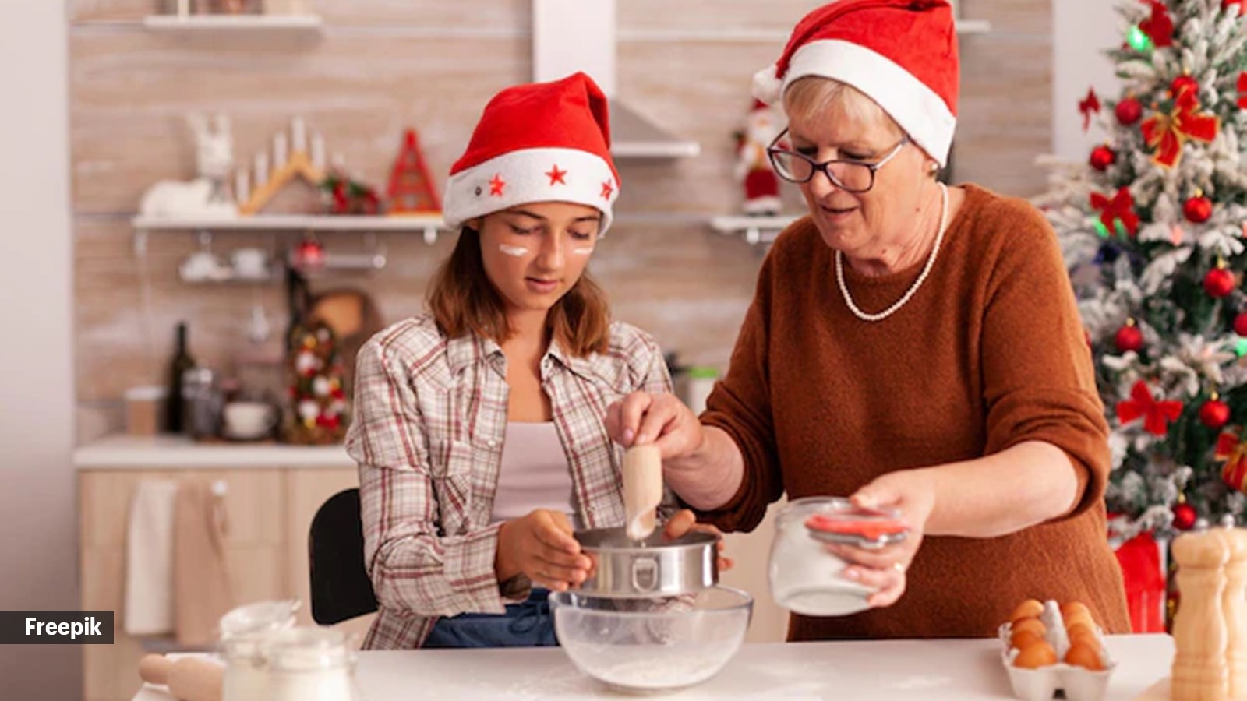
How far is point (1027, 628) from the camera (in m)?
1.454
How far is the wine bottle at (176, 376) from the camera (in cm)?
412.9
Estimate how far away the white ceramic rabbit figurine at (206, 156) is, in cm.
404.7
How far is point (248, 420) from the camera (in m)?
3.936
